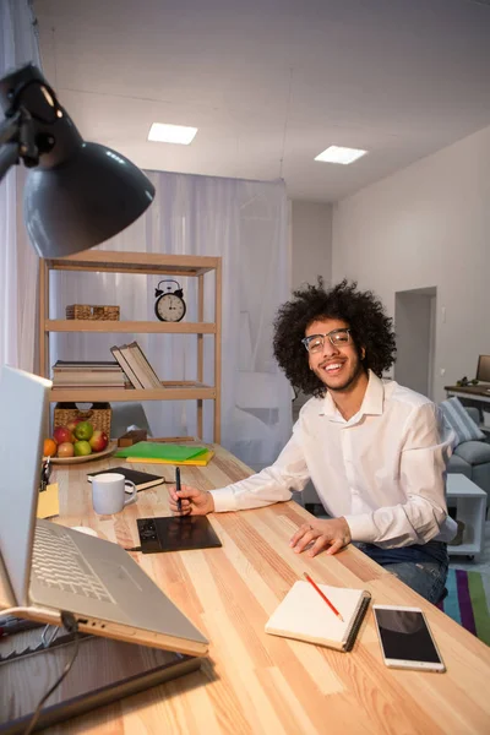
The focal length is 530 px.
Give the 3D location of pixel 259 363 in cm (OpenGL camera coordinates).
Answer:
(12, 4, -448)

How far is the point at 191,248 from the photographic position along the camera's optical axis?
14.0 ft

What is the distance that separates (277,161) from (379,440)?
15.2 ft

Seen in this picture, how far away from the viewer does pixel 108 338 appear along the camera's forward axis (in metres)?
4.05

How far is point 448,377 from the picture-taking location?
5.32 metres

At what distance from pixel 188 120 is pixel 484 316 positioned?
3114 mm

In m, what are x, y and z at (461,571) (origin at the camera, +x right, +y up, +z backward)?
(1.07, -1.01, -2.61)

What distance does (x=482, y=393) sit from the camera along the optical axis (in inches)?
172

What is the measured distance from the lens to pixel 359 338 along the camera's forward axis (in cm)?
165

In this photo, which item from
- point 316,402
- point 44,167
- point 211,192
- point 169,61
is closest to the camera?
point 44,167

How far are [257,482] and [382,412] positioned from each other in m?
0.39

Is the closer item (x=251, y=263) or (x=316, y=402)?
(x=316, y=402)

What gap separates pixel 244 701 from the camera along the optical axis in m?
0.65

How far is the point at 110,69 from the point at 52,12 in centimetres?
63

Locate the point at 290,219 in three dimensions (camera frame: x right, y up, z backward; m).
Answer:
(0.61, 1.96, -7.04)

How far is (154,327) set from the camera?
7.62 feet

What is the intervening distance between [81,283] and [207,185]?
128 cm

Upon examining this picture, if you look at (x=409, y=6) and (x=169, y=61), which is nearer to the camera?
(x=409, y=6)

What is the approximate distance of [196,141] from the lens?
4891 mm

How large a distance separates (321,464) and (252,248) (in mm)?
3121

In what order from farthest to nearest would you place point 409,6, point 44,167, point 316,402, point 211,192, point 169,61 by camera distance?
point 211,192 > point 169,61 > point 409,6 > point 316,402 > point 44,167

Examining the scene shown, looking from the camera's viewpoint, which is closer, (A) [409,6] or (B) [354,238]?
(A) [409,6]

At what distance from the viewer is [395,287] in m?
6.06
